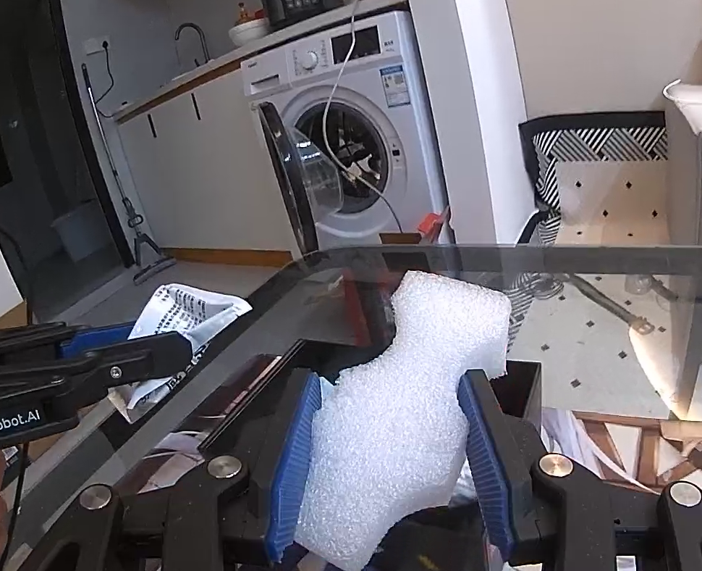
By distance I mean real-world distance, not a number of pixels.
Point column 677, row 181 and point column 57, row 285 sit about 2987 millimeters from each other.
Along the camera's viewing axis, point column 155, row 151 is 1983 millimeters out.
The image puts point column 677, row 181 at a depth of 932 millimeters.
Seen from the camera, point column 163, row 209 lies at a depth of 2186 millimeters.
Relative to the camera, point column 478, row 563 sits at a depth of 165 millimeters.
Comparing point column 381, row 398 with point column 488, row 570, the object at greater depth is point column 488, row 570.
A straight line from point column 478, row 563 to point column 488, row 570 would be 9 millimeters long.
